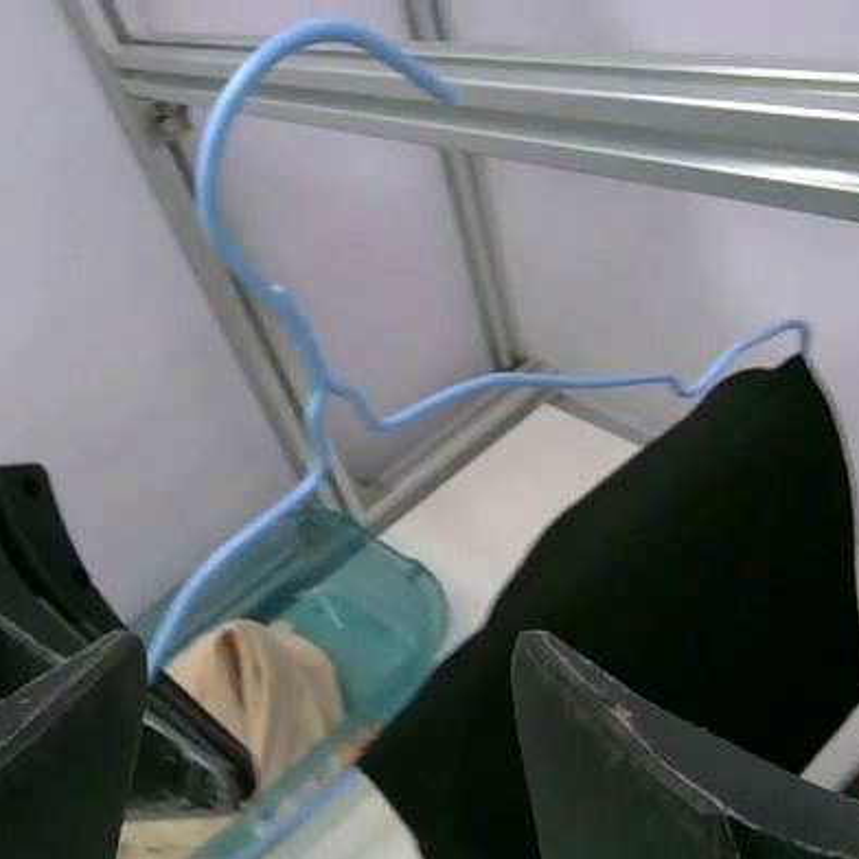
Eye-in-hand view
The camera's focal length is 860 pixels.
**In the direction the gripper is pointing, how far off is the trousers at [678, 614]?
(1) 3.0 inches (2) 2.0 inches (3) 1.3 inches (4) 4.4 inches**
4

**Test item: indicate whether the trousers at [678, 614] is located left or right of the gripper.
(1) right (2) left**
1

